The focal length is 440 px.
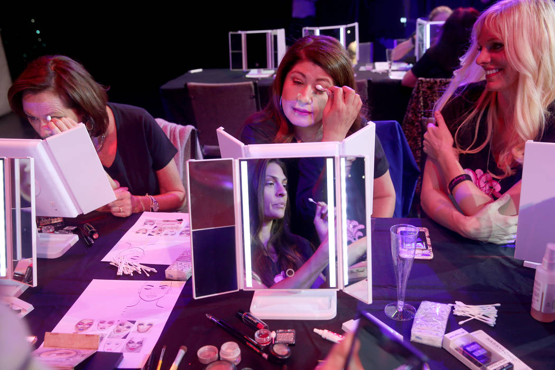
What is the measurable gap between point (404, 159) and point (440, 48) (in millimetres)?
1990

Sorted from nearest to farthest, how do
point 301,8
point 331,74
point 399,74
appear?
point 331,74, point 399,74, point 301,8

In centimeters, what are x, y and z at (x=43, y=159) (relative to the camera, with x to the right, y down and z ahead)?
(-72, -8, 135)

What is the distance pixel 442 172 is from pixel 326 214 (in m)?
0.85

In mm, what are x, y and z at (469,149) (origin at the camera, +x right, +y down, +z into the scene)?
(790, -147, 1827)

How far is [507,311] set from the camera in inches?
44.8

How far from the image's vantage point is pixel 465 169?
1.81m

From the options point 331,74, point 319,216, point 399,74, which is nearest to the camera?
point 319,216

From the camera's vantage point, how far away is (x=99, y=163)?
4.91 feet

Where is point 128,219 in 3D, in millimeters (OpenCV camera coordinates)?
(-580, 132, 1720)

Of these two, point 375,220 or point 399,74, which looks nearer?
point 375,220

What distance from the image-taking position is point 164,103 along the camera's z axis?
439cm

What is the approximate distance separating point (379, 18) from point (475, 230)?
6.13 meters

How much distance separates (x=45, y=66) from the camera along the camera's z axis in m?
1.75

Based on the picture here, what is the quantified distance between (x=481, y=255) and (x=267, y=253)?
0.71 m

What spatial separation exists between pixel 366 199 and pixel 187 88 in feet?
9.57

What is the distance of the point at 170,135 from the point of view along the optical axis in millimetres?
2248

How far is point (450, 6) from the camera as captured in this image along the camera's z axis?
706 centimetres

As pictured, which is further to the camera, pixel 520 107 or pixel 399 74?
pixel 399 74

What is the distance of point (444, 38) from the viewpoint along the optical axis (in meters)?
3.65

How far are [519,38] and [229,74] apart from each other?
3.81 meters

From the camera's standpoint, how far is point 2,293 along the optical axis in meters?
0.62

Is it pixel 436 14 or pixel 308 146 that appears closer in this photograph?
pixel 308 146
